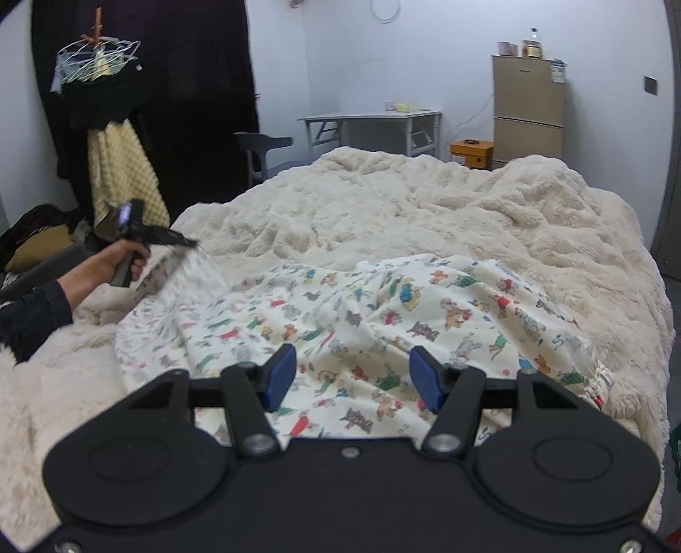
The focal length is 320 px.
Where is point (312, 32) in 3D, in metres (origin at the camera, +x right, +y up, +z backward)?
(-0.370, 2.286, -2.276)

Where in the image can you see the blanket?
(426, 213)

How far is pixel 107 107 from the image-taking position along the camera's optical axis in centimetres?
99.5

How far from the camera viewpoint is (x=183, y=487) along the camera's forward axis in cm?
4.2

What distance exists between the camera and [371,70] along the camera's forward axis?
215.1cm

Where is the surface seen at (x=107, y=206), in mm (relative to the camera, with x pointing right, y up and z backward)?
(-1221, 357, -1200)

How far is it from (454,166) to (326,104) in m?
1.896

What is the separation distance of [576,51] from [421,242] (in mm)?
1950

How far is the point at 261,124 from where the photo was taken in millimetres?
2353

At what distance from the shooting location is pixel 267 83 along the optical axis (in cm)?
226.6

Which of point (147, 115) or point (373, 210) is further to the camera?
point (147, 115)

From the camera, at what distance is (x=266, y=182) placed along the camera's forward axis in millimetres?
1302

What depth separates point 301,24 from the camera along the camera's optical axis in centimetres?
226.3

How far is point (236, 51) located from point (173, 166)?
106.2 centimetres

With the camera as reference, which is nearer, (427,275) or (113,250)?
(427,275)

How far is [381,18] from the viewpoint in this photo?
184.8cm

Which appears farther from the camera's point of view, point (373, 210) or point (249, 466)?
point (373, 210)

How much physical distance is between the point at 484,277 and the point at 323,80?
9.449 ft
